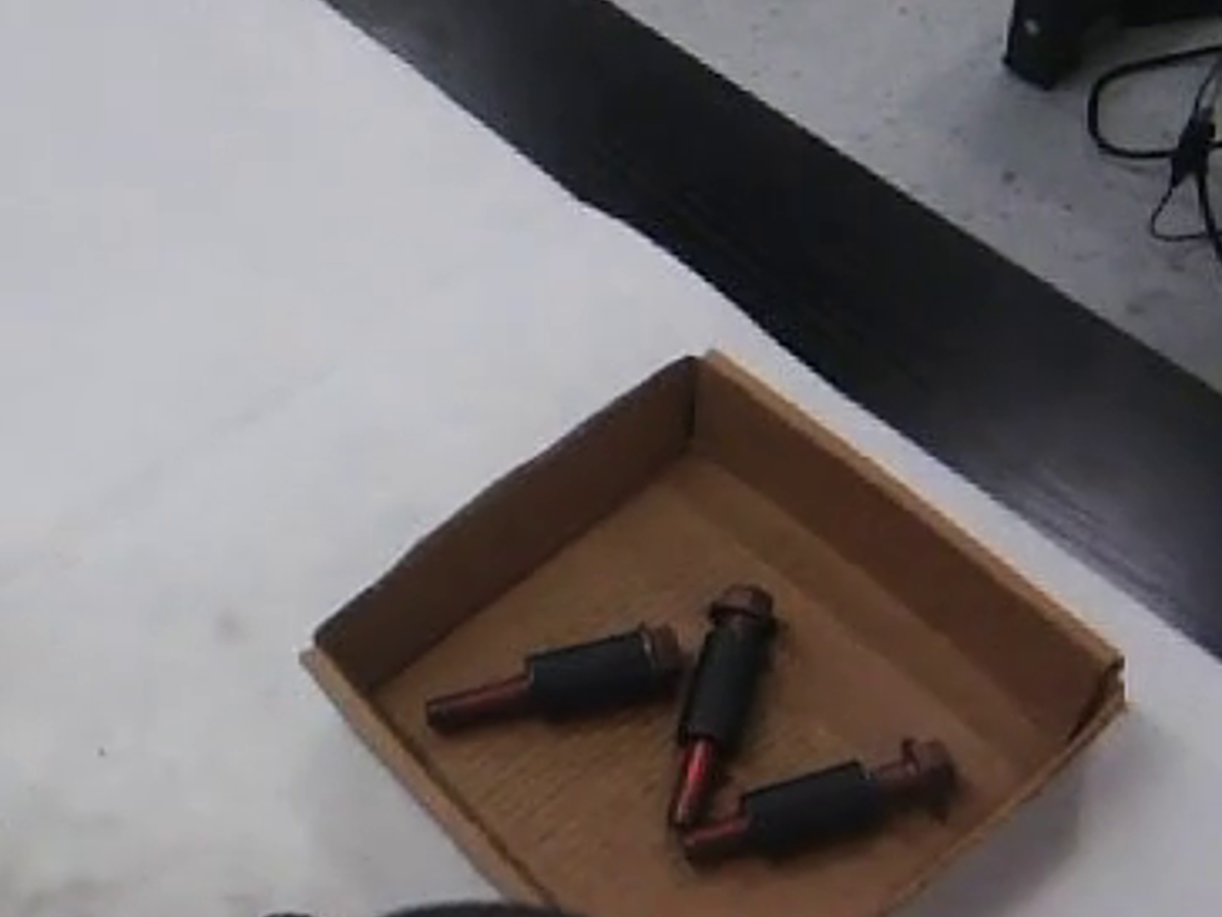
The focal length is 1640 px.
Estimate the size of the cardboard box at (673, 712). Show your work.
True size: about 15.4 cm
Opposite edges: (486, 872), (921, 502)
Size in pixels = sqrt((921 - 486)^2 + (872 - 502)^2) = 571 px
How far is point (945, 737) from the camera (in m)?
0.453
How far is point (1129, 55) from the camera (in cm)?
159.3
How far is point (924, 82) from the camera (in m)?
1.618
